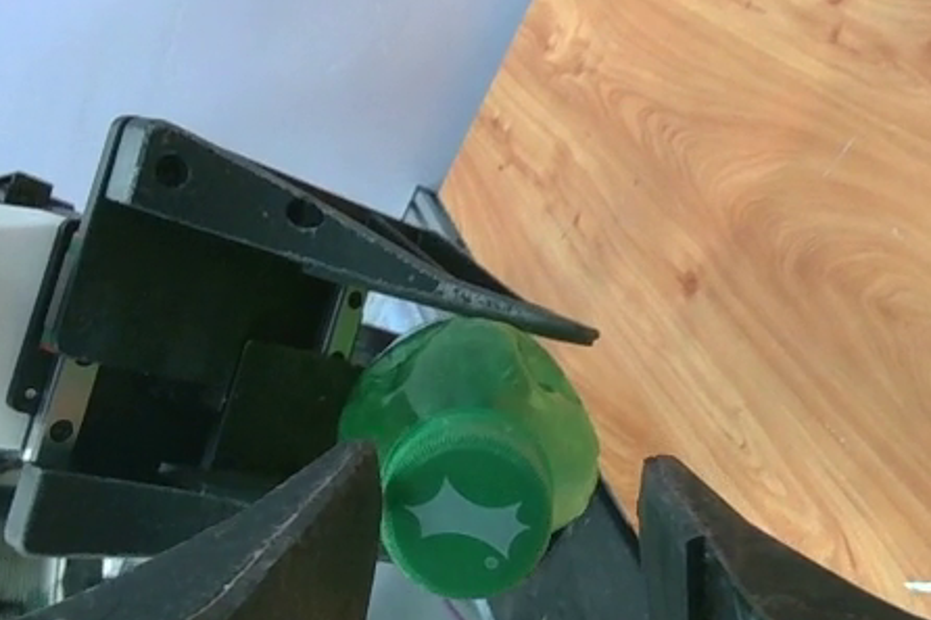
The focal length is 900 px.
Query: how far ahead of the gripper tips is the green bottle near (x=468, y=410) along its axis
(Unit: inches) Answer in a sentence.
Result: The along-axis distance from the fingertips to the green bottle near (x=468, y=410) works out to 0.6 inches.
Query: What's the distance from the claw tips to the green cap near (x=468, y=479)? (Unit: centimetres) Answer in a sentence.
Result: The Euclidean distance from the gripper fingertips to the green cap near (x=468, y=479) is 0.7 centimetres.
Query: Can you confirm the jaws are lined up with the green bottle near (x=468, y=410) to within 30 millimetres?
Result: yes
